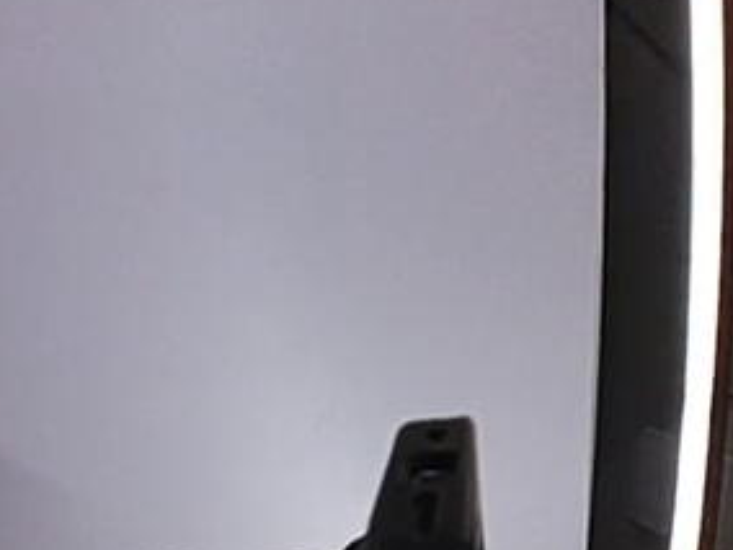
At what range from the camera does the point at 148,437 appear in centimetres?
72.4

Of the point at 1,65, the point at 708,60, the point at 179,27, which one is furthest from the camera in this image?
the point at 708,60

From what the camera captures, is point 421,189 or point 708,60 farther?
point 708,60

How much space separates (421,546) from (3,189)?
647 millimetres

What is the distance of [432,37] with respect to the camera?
0.802m

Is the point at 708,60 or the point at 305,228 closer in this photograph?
the point at 305,228

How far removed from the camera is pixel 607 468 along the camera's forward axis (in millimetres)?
2949

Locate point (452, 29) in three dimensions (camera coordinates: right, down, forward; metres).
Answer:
(0.080, -0.232, 0.809)

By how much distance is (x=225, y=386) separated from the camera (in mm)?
750

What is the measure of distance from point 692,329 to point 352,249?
163.0 cm

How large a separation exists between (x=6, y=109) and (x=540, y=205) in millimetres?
518

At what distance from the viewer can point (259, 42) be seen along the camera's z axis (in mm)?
729

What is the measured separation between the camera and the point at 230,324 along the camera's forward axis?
0.746m

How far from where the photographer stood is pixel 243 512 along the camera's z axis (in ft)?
2.528

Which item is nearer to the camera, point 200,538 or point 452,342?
point 200,538

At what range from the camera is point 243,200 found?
2.428ft

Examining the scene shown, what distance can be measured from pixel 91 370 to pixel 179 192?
0.534 feet

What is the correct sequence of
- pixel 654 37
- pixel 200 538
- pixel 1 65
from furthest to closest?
pixel 654 37, pixel 200 538, pixel 1 65

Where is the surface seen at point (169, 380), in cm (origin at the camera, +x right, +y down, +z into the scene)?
(-16.6, 8.9, 72.7)

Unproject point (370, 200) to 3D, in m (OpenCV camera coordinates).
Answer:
(0.003, -0.067, 0.792)

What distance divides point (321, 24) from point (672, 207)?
225.8cm

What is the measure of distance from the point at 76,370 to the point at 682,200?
6.092 feet

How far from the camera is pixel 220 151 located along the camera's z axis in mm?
726
